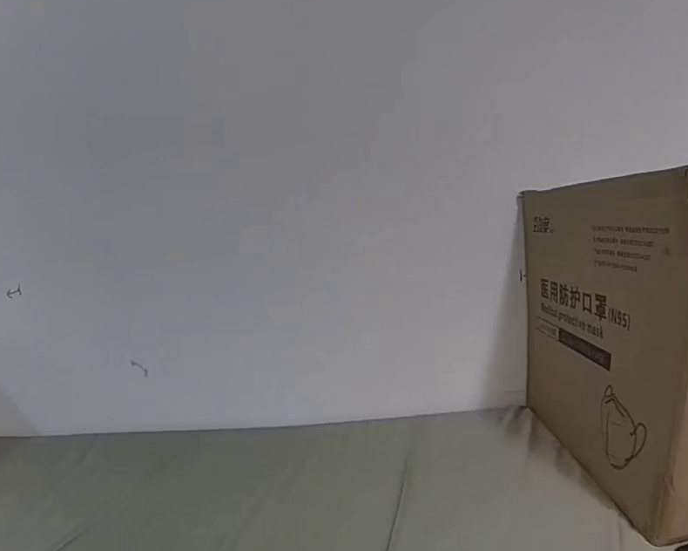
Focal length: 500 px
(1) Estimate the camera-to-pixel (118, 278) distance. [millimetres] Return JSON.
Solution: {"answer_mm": 1088}
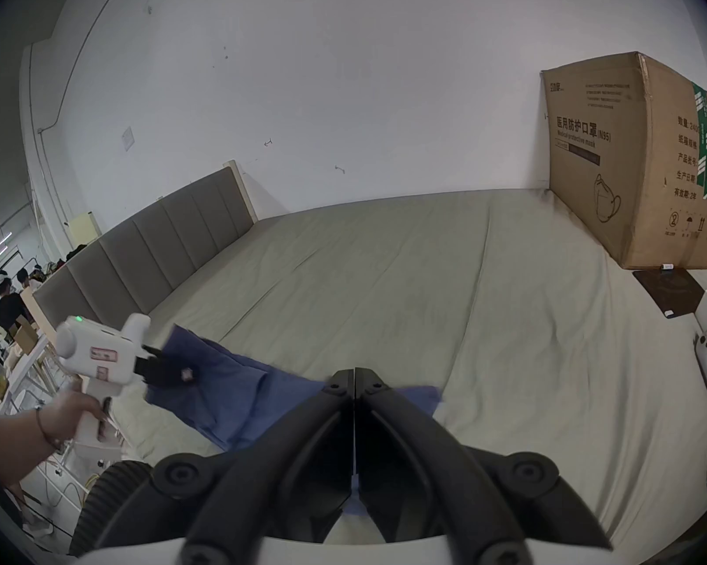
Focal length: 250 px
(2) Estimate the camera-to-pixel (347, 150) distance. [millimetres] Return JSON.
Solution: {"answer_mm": 988}
